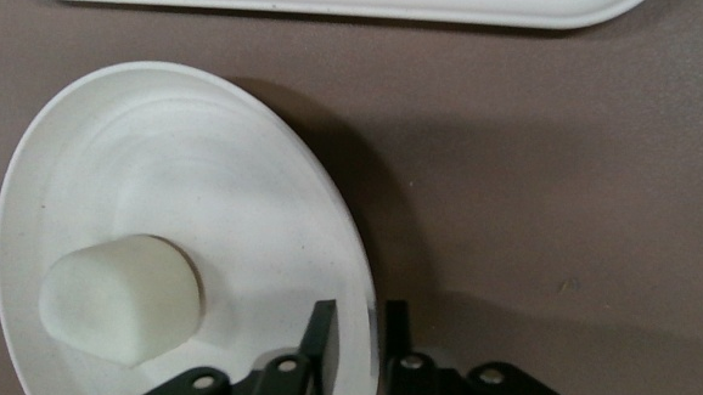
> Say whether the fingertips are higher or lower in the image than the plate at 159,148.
lower
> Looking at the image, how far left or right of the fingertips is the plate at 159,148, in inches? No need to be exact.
left: 4in
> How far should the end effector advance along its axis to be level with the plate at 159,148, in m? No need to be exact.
~0.05m
